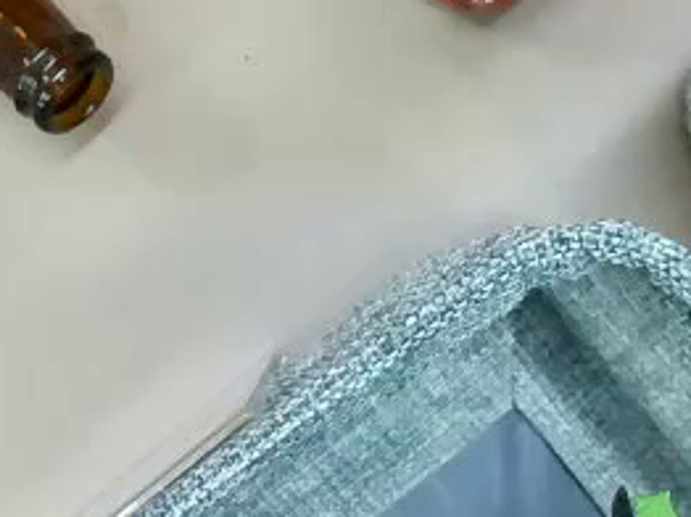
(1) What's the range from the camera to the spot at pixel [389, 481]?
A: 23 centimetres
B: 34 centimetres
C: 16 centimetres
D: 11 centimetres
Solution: A
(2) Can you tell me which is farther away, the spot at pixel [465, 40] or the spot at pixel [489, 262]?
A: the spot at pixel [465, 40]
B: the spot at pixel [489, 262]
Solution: A
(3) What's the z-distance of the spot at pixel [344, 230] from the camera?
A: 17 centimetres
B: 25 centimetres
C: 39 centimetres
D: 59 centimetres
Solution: B
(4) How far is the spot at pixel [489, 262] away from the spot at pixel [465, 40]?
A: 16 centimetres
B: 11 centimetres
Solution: B
